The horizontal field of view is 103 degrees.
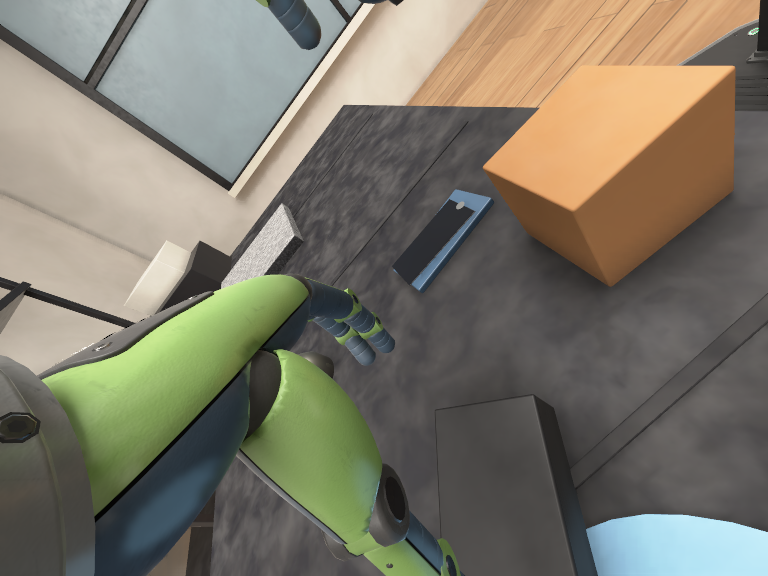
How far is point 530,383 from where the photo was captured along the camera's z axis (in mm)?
244

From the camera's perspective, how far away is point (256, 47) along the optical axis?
212.3cm

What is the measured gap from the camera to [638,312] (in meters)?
0.217

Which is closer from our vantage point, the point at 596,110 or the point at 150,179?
the point at 596,110

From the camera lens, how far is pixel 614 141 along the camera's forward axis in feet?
0.594

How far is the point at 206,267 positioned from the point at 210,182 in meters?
1.312

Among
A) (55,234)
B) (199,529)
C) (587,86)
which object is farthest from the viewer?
(55,234)

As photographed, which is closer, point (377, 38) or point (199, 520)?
point (199, 520)

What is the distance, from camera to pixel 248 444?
0.234ft

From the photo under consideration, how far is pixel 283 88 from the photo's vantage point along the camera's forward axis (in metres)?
2.291

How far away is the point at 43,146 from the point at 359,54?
232.0 cm

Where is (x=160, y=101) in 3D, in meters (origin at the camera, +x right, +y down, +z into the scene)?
(-1.525, -1.272, 2.074)

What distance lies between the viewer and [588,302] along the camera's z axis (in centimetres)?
24.3

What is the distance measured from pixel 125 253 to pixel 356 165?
266.4cm

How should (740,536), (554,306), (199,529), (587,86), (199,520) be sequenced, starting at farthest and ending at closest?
(199,529)
(199,520)
(554,306)
(587,86)
(740,536)

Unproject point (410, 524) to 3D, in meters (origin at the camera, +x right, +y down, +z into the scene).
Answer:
(0.009, 0.077, 0.099)

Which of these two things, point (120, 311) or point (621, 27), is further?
point (120, 311)

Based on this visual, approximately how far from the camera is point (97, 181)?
87.70 inches

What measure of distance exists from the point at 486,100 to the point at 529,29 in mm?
559

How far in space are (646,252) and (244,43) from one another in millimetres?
2747

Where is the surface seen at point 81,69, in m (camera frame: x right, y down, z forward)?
(-1.863, -1.346, 1.872)

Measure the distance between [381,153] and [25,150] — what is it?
9.167 ft

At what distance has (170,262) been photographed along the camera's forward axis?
4.979 feet
